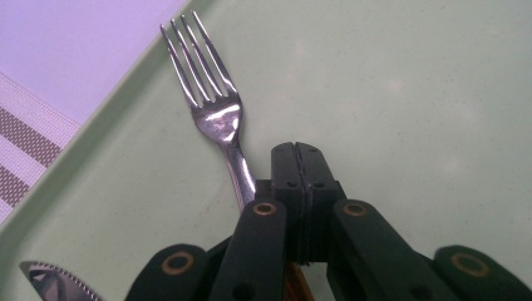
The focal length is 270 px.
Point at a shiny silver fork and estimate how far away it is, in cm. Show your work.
Location: (216, 114)
Edge pixels: (193, 119), (240, 101)
Apparent size = sqrt((240 - 193)**2 + (119 - 101)**2) = 50 px
Physical size ~ 2.4 cm
Depth = focal length * physical size / apparent size = 270 * 2.4 / 50 = 13.0 cm
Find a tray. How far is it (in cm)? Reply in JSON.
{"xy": [388, 82], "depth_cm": 12.7}
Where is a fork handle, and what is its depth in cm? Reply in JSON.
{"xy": [242, 178], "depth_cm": 11.5}
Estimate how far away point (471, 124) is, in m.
0.116
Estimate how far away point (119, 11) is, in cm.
16.6
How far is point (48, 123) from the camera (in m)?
0.143
